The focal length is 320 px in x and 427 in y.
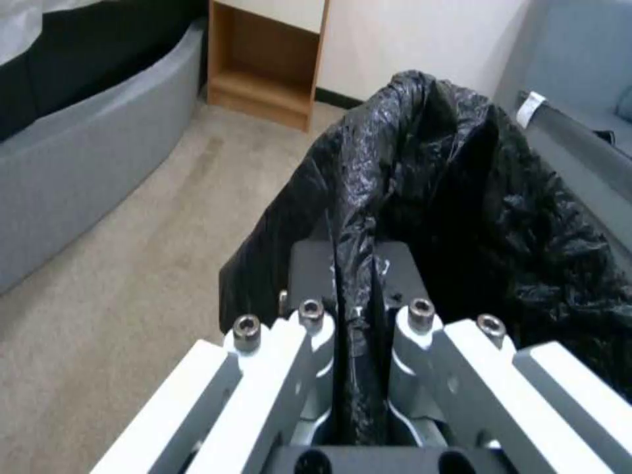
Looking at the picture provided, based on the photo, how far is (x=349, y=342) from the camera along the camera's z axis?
0.321ft

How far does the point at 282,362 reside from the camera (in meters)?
0.074

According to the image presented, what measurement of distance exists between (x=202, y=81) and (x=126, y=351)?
0.908 metres

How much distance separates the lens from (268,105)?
1.232m

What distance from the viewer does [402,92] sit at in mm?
160

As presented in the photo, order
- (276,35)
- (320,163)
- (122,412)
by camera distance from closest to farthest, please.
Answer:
(320,163)
(122,412)
(276,35)

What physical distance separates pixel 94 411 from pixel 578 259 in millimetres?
576

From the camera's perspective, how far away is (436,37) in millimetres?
1399

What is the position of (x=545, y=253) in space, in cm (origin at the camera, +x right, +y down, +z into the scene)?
(13.8, 0.7, 19.3)

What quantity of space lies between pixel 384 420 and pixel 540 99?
1349 millimetres

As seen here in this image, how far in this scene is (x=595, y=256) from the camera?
194mm

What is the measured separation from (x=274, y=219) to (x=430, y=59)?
1.509 metres

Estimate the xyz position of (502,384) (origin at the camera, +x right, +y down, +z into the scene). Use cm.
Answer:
(3.7, 2.2, 6.3)

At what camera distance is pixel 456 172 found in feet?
0.597

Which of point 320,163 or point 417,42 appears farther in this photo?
point 417,42

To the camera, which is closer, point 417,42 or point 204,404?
point 204,404

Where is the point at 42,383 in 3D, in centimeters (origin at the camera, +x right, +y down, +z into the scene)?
(-40.0, 16.1, 46.6)

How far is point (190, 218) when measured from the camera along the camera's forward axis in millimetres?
781

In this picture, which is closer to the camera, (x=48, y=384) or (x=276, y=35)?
(x=48, y=384)

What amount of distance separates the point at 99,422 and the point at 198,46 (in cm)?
95.2

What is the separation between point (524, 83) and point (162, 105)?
1356mm

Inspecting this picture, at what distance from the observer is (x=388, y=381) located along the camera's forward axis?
9.5cm

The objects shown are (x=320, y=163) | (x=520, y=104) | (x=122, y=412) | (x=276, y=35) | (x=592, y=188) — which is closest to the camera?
(x=320, y=163)
